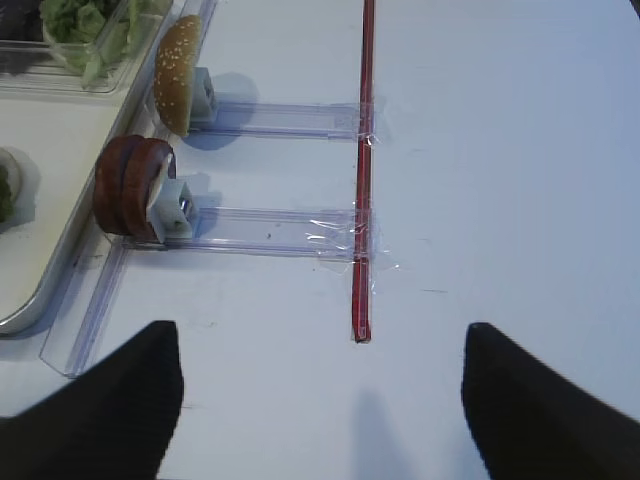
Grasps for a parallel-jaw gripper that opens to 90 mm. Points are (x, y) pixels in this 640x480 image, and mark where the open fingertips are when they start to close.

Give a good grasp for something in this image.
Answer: [[78, 218], [200, 170]]

